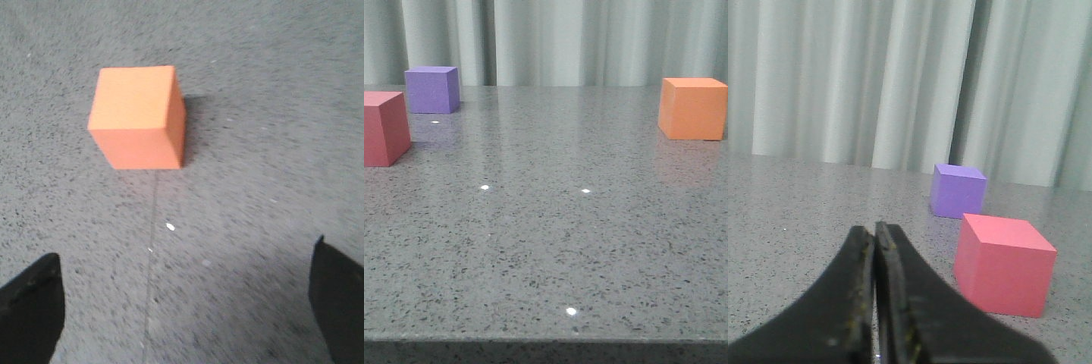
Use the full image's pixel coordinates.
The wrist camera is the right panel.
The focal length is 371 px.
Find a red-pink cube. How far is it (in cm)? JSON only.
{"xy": [1003, 264], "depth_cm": 29.5}
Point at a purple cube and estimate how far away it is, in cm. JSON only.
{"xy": [957, 191], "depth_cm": 49.3}
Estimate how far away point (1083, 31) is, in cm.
66.2
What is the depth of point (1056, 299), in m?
0.335
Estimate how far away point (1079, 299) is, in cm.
33.9
